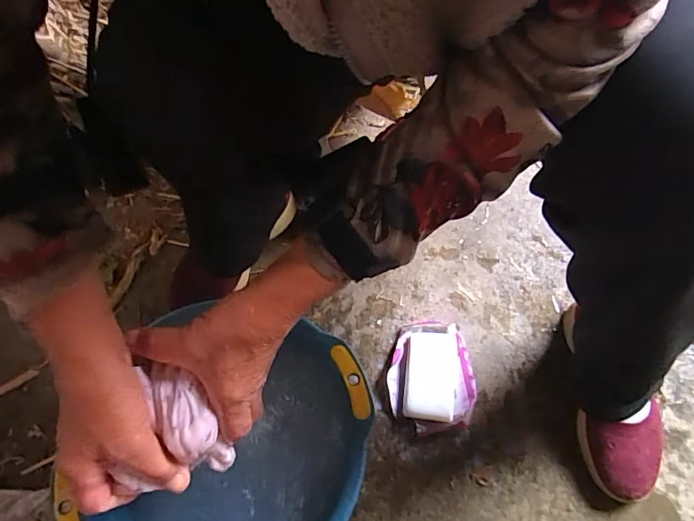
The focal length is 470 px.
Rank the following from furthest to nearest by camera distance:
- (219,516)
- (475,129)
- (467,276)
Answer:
1. (467,276)
2. (219,516)
3. (475,129)

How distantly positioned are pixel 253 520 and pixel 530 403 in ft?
1.20

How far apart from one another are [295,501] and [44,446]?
1.143 ft

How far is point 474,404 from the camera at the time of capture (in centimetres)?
59.3

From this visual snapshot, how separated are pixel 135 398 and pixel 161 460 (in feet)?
0.16

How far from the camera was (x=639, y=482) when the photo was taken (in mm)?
520

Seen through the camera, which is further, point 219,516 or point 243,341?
point 219,516

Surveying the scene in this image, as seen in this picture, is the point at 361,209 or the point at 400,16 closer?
the point at 400,16

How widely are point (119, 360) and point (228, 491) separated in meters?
0.27

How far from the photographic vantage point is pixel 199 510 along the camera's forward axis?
52.4 cm

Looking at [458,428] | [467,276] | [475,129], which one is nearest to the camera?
[475,129]

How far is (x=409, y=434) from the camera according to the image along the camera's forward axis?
0.59 m

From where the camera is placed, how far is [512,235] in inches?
27.79

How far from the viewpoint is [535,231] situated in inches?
27.77

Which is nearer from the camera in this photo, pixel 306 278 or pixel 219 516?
pixel 306 278

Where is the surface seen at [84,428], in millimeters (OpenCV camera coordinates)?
(-166, 106, 311)

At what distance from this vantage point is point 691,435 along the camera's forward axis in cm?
57.2

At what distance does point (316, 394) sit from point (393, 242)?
12.25 inches

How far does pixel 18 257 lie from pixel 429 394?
1.498 feet

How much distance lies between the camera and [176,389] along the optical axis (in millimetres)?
339

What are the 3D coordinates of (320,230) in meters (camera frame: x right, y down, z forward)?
(-0.016, -0.019, 0.306)

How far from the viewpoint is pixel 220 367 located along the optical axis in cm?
32.5

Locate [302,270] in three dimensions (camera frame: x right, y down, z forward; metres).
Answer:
(-0.028, 0.006, 0.309)
